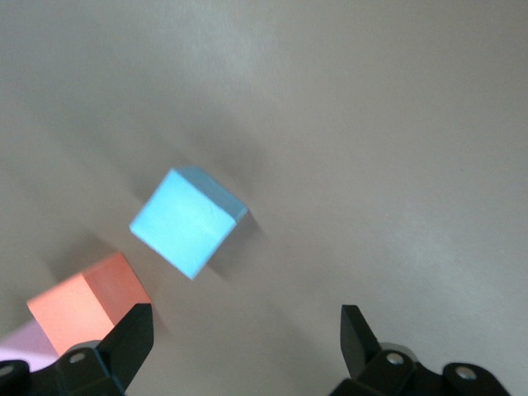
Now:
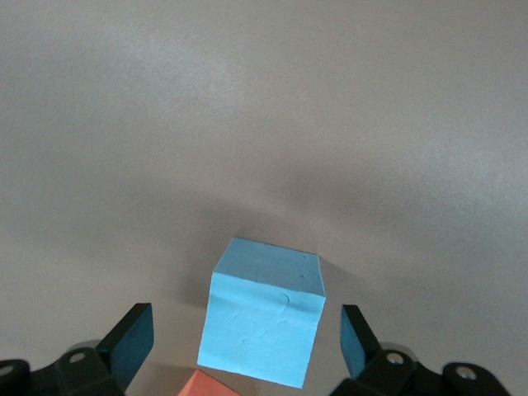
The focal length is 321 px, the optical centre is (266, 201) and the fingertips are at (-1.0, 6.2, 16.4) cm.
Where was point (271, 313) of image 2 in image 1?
[196, 217]
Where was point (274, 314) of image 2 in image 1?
[198, 218]
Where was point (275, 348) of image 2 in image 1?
[187, 243]
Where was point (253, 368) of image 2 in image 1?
[166, 249]
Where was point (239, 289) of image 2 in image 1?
[184, 191]
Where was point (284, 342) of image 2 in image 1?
[195, 242]
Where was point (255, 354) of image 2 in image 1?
[172, 240]
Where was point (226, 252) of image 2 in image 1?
[186, 170]
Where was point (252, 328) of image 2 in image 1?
[178, 220]
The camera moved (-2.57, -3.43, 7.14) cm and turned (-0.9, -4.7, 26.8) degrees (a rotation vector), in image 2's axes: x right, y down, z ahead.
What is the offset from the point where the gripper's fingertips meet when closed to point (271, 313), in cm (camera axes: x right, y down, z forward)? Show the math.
In image 1: (196, 217)
Lens distortion: small
With the camera's turn undone = (196, 217) rotated by (0.9, 4.7, -26.8) degrees = (236, 235)
Shift in y = 235 - 313 = -78 px
Pixels from centre = 235 - 201 = 34 px
Depth = (focal length · move down - pixels from centre · move ahead) / shift = (321 · (-3.43) - 34 · 7.14) / (-78) = (-1101.03 - 242.76) / (-78) = -1343.79 / (-78) = 17.2 cm
Right of the camera = (x - centre x) · depth / focal length = (271 - 266) · 17.2 / 321 = 0.3 cm
Down from the camera = (y - centre y) · depth / focal length = (313 - 201) · 17.2 / 321 = 6.0 cm
From the fingertips = (right, down, depth) - fingertips = (0.3, 6.0, 17.2) - (-1.0, 6.2, 16.4) = (1.3, -0.2, 0.8) cm
Would closing now pinch that exact spot? maybe
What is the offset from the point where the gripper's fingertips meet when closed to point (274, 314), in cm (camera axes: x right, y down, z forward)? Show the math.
In image 1: (198, 218)
Lens distortion: small
With the camera's turn undone = (198, 218) rotated by (0.9, 4.7, -26.8) degrees = (238, 235)
Shift in y = 235 - 314 = -79 px
Pixels from centre = 235 - 201 = 34 px
Depth = (focal length · move down - pixels from centre · move ahead) / shift = (321 · (-3.43) - 34 · 7.14) / (-79) = (-1101.03 - 242.76) / (-79) = -1343.79 / (-79) = 17.0 cm
Right of the camera = (x - centre x) · depth / focal length = (274 - 266) · 17.0 / 321 = 0.4 cm
Down from the camera = (y - centre y) · depth / focal length = (314 - 201) · 17.0 / 321 = 6.0 cm
From the fingertips = (right, down, depth) - fingertips = (0.4, 6.0, 17.0) - (-1.0, 6.2, 16.4) = (1.4, -0.2, 0.6) cm
Would closing now pinch that exact spot? maybe
